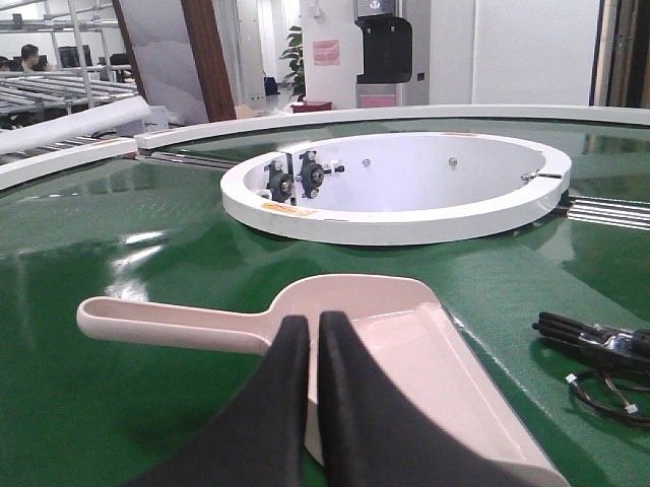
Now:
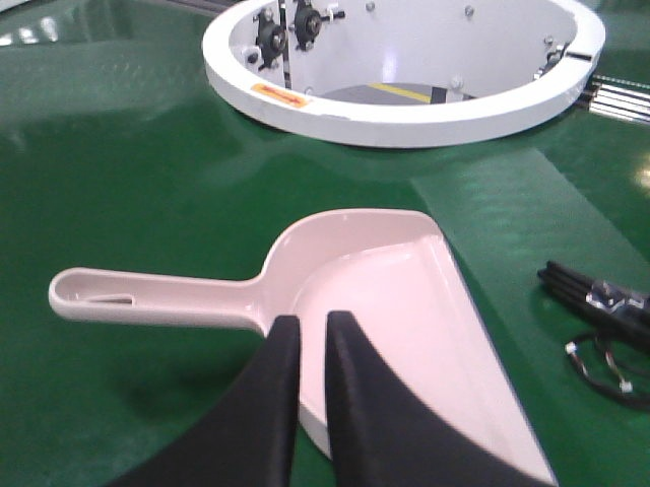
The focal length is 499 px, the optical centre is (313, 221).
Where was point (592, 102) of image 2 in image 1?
[569, 212]
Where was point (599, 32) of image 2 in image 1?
[566, 161]
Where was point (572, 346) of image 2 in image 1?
[572, 376]
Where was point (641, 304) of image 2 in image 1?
[630, 336]
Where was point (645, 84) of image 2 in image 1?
[617, 199]
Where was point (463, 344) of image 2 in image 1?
[466, 383]
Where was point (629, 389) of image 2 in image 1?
[634, 409]
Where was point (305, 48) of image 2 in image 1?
[310, 195]
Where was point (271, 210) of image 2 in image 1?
hidden
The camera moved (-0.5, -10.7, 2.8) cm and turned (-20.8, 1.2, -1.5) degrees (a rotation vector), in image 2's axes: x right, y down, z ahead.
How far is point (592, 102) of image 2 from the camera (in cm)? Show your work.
In image 1: (569, 212)
Lens distortion: small
Without the rotation = (569, 212) rotated by (20.8, -1.2, 1.5) degrees = (577, 30)
Parallax in y = 30 - 102 = -72 px
Pixels from centre = 30 - 221 = -191 px
Depth = (focal length * move down - pixels from centre * move ahead) / parallax = (499 * (-10.7) - (-191) * 2.8) / (-72) = (-5339.3 - (-534.8)) / (-72) = -4804.5 / (-72) = 66.7 cm
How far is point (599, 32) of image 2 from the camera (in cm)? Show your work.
In image 1: (566, 161)
Lens distortion: small
Without the rotation = (566, 161) rotated by (20.8, -1.2, 1.5) degrees = (586, -31)
Parallax in y = -31 - 32 = -63 px
Pixels from centre = -31 - 221 = -252 px
Depth = (focal length * move down - pixels from centre * move ahead) / parallax = (499 * (-10.7) - (-252) * 2.8) / (-63) = (-5339.3 - (-705.6)) / (-63) = -4633.7 / (-63) = 73.6 cm
